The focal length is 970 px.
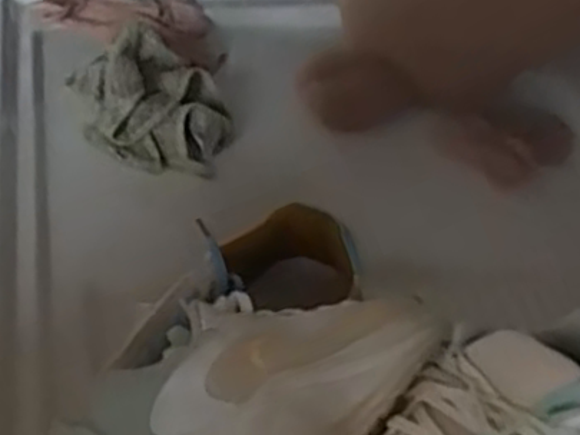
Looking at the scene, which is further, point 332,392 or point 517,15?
point 517,15

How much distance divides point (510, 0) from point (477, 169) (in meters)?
0.14

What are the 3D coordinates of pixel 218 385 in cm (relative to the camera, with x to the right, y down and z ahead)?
(-3.2, 7.5, 42.9)

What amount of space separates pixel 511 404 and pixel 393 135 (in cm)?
38.6

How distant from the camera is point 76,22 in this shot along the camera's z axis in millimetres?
875

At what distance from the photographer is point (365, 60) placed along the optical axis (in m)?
0.80

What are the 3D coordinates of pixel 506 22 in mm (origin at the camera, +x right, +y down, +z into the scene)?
(173, -157, 791)

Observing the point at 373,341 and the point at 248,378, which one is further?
the point at 373,341

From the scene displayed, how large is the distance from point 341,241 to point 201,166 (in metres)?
0.18

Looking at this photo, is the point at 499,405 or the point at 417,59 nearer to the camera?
the point at 499,405

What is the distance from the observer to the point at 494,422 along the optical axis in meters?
0.47

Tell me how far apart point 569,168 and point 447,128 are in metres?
0.10

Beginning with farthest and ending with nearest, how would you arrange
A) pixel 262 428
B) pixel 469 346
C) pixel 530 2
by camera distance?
pixel 530 2
pixel 469 346
pixel 262 428

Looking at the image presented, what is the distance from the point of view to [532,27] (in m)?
0.80

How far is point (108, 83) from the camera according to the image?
28.96 inches

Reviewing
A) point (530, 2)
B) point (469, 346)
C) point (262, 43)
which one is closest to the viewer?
point (469, 346)

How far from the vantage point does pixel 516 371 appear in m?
0.49

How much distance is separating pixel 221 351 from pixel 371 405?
0.08 meters

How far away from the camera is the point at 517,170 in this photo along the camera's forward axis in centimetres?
81.3

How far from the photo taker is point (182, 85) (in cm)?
76.3

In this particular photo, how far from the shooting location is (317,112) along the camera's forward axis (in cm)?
81.2

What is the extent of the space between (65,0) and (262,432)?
1.902 ft

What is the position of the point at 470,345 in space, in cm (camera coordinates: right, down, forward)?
(9.3, 6.6, 50.6)
